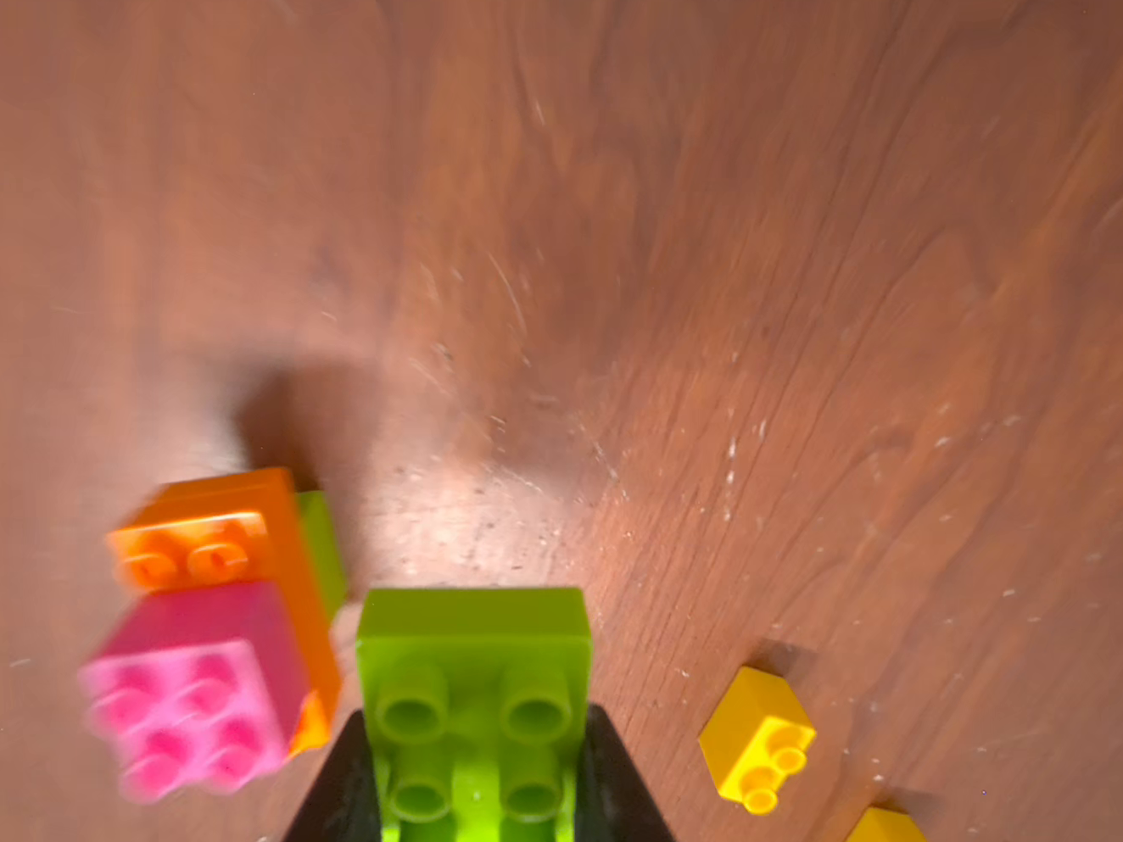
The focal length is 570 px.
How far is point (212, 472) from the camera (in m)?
0.161
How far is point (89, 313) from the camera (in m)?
0.147
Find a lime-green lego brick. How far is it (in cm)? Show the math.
Position in the image: (474, 664)
Endpoints: (376, 762), (576, 762)
Apparent size = 576 − 376 = 200 px
Actual size ≈ 2.9 cm
Depth = focal length × actual size ÷ apparent size = 570 × 2.9 ÷ 200 = 8.3 cm
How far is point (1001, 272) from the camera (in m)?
0.139
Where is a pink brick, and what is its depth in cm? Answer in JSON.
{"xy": [198, 677], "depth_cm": 10.9}
